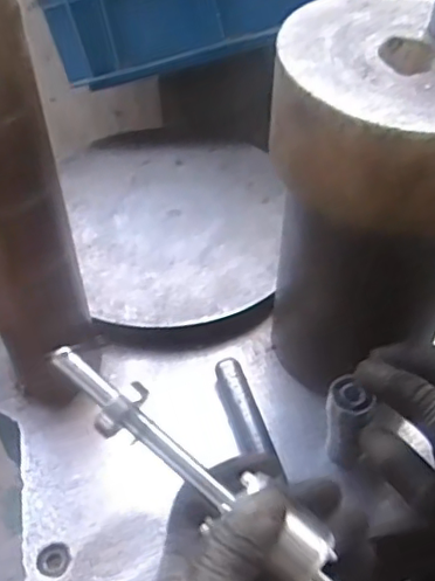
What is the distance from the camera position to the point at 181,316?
540 mm

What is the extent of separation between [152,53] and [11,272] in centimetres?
31.2

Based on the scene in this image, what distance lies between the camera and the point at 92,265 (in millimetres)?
575

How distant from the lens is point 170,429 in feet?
1.64

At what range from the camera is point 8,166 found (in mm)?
370

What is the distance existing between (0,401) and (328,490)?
11.10 inches

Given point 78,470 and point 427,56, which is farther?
point 78,470

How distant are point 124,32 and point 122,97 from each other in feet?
1.19

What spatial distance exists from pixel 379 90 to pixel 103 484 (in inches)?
12.30

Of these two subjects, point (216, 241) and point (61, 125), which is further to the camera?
point (61, 125)

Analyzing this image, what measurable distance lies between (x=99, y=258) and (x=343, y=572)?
350 millimetres

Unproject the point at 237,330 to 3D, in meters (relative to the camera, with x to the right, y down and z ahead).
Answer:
(0.018, 0.034, 0.558)

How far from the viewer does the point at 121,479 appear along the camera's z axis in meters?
0.47

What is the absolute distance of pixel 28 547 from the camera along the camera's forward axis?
43.6cm

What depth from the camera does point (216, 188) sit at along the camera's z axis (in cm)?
64.7

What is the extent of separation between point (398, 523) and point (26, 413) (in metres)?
0.28

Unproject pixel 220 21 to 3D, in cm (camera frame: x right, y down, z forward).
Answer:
(0.4, -24.8, 63.9)

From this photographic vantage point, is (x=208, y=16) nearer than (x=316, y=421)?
No

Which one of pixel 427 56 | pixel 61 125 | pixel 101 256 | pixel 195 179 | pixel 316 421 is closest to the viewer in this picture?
pixel 427 56

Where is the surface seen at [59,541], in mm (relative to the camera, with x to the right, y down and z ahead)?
(-104, 166, 440)

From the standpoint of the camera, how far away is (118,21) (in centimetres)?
63.2

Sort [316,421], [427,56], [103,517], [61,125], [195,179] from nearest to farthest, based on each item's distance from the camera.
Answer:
1. [427,56]
2. [103,517]
3. [316,421]
4. [195,179]
5. [61,125]

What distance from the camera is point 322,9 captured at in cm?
39.4
